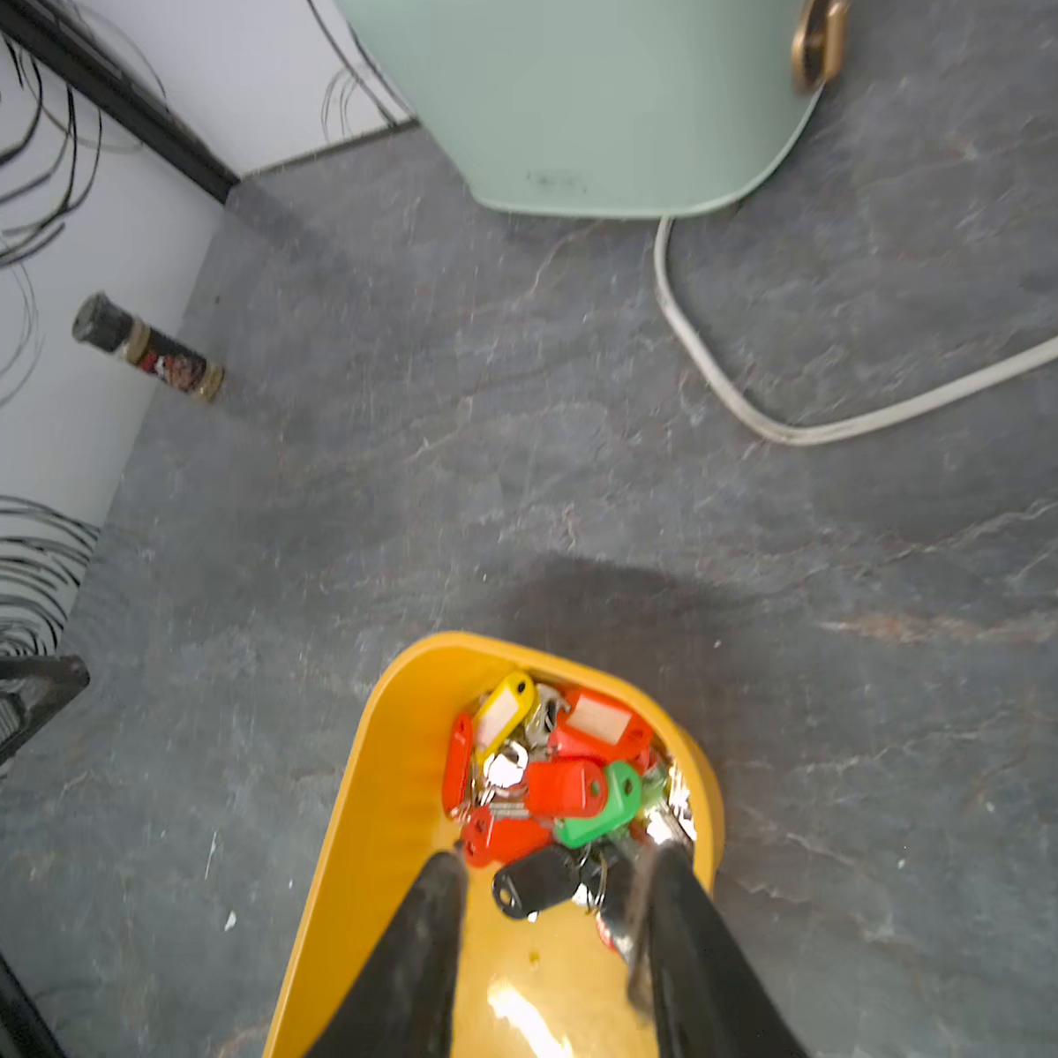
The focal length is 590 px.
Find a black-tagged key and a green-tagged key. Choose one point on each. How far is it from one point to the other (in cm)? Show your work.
Black-tagged key: at (533, 883), depth: about 26.4 cm
Green-tagged key: at (574, 831), depth: about 25.6 cm
Gap across the image: about 3.1 cm
Depth gap = 26.4 - 25.6 = 0.8 cm
Distance = sqrt(gap across the image^2 + depth gap^2) = sqrt(3.1^2 + 0.8^2) = 3.2 cm
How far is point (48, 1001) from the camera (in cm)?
43.5
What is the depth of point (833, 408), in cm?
27.0
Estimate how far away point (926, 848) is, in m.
0.21
